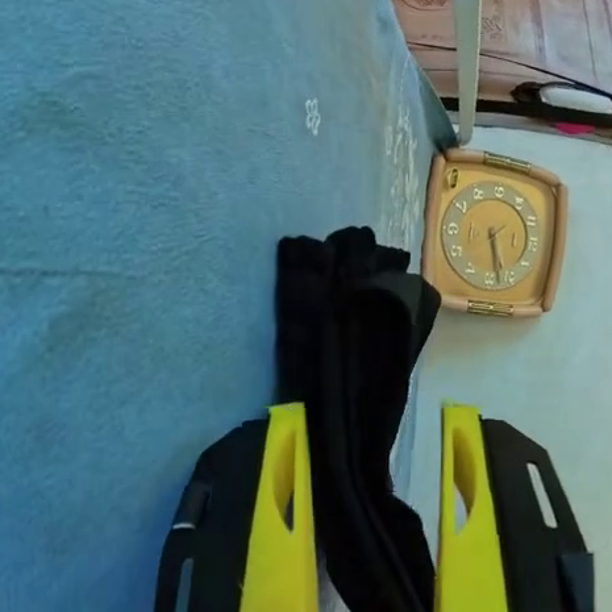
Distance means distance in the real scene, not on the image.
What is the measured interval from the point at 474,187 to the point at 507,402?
52.2 centimetres

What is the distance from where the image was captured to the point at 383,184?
1.237 feet

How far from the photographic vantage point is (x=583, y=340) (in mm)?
745

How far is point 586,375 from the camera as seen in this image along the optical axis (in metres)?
0.745

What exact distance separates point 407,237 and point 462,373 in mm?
439

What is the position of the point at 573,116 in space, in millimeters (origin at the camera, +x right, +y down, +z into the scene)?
(626, -539, 755)

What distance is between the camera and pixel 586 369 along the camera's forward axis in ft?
2.442

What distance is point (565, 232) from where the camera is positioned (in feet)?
2.386

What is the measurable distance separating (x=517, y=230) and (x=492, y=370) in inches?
13.35

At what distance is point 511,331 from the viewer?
2.622 feet

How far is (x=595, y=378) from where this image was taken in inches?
29.00

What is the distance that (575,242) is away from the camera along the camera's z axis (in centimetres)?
74.9

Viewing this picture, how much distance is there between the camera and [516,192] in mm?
751

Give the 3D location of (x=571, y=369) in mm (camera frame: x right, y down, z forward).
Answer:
(650, 119, 758)

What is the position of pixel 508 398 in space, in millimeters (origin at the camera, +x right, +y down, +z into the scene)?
(502, 208, 812)

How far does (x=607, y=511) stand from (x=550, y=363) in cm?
52.5
